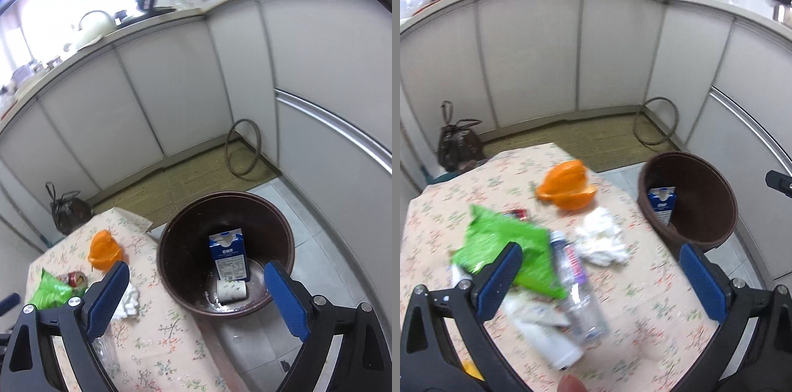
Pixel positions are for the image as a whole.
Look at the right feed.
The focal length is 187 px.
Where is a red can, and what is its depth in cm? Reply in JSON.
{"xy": [519, 213], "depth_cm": 29.3}
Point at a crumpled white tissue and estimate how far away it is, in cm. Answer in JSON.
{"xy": [601, 240], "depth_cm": 29.7}
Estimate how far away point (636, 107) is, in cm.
101.0
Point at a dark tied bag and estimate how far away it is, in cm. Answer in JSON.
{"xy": [458, 146], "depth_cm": 55.4}
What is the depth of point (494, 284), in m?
0.07
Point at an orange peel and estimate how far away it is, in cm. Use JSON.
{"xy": [568, 189], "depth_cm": 34.4}
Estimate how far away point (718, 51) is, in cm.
43.0
